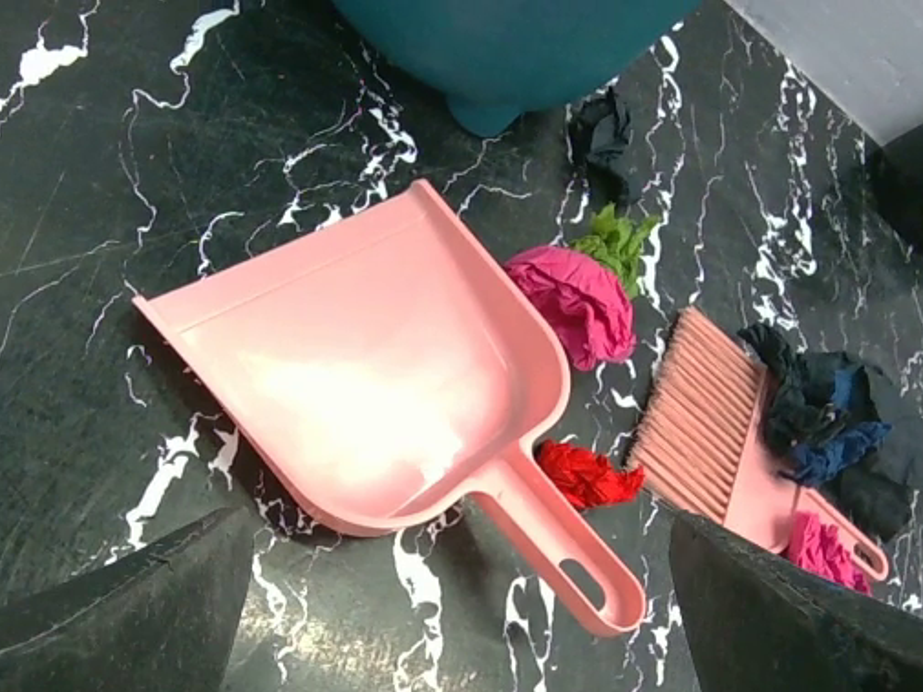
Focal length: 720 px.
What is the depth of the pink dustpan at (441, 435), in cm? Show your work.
True size ~ 19.8 cm
Opposite edges: (286, 246), (603, 634)
Size in the image = sqrt((603 - 286)**2 + (634 - 246)**2) = 501 px
Distance = focal length * true size / size in the image = 720 * 19.8 / 501 = 28.5 cm
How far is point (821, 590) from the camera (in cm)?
9.9
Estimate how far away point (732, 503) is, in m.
0.371
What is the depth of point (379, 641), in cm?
26.5
